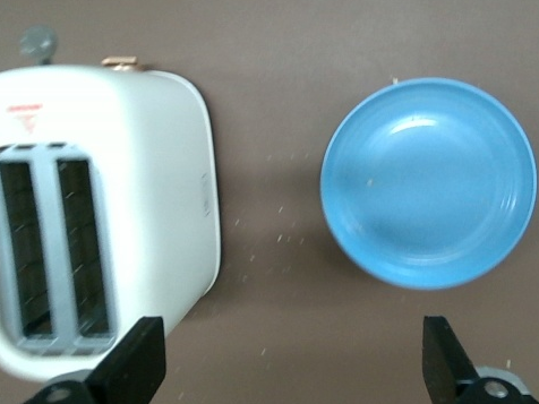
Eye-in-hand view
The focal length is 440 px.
<question>Would the horizontal pixel coordinate of the centre be smaller than that of the toaster @ (86, 169)?</question>
<answer>no</answer>
<question>Which way should the wrist camera pan, left or right, to push the toaster @ (86, 169) out of the image soonest?</question>
<answer>right</answer>
